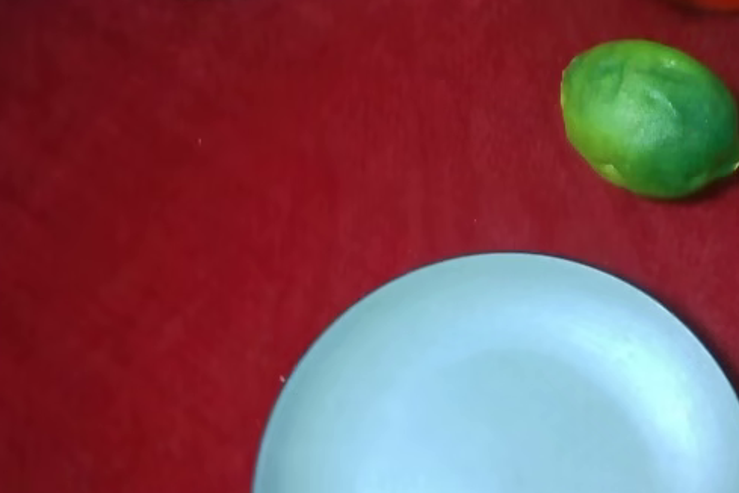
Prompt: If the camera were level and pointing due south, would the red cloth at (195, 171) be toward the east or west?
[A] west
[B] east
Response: [B] east

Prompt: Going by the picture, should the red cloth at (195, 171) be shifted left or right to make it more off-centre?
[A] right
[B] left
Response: [B] left

